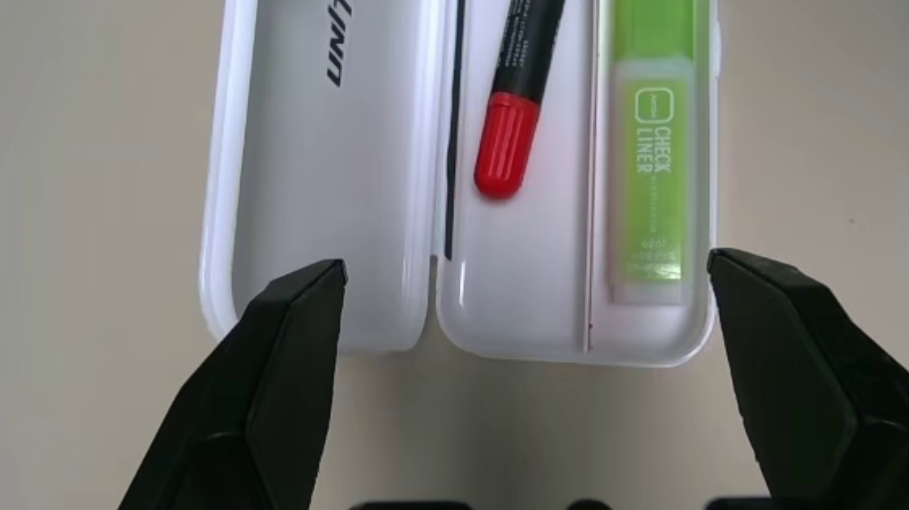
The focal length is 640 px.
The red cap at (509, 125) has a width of 0.6 inches.
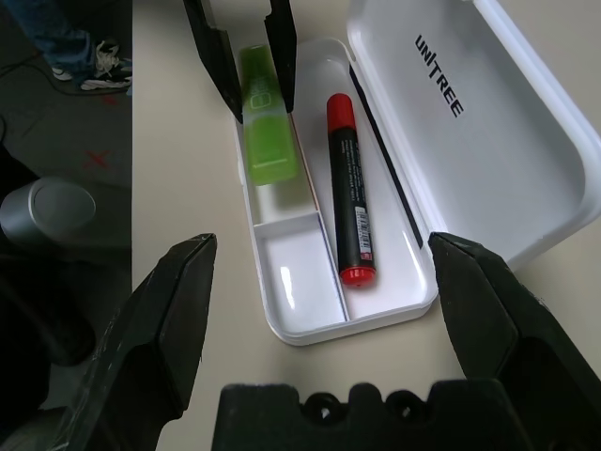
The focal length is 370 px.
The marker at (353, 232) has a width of 0.6 inches.
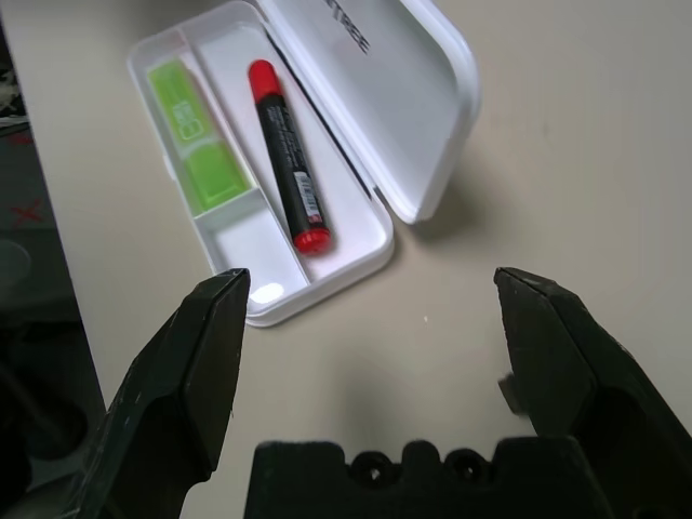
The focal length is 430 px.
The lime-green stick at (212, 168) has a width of 0.9 inches.
